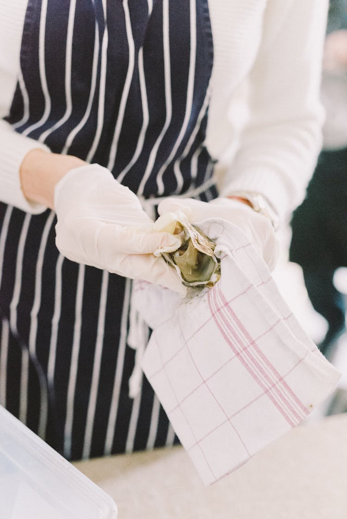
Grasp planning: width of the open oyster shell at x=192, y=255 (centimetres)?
5.6

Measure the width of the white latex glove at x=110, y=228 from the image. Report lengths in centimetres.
10.4

